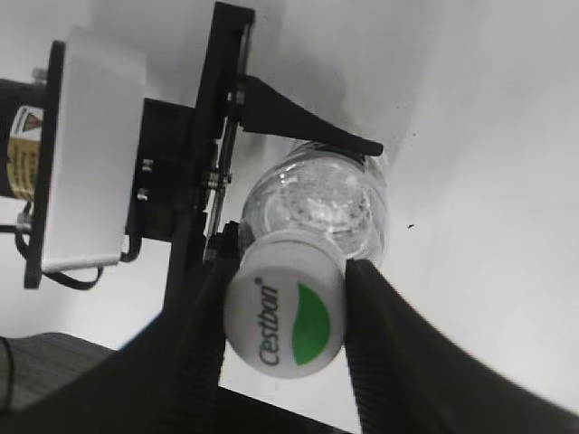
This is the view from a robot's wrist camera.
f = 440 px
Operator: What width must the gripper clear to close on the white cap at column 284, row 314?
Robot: 0.028 meters
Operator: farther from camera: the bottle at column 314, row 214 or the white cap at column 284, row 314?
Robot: the bottle
